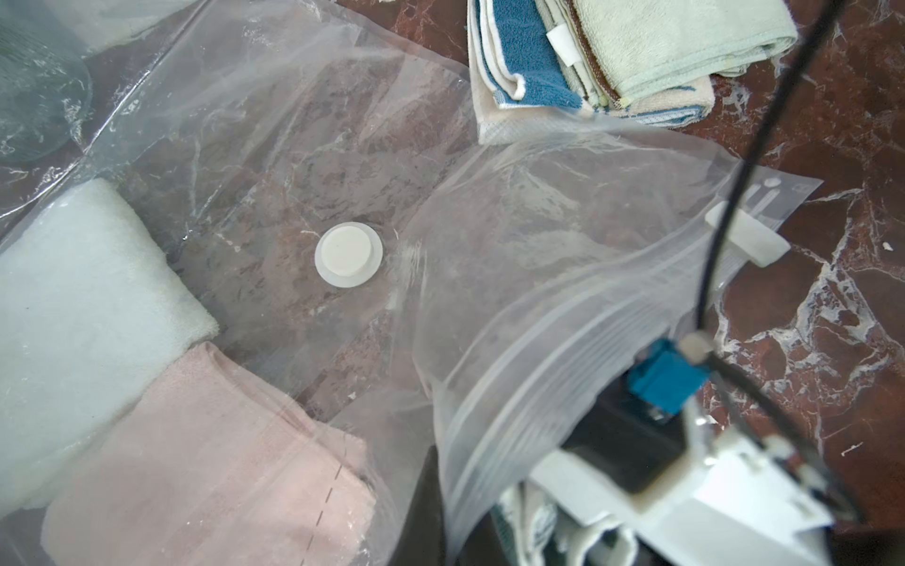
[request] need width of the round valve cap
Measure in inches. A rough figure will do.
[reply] approx. 2 inches
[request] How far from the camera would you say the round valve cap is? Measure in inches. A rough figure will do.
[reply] approx. 11 inches
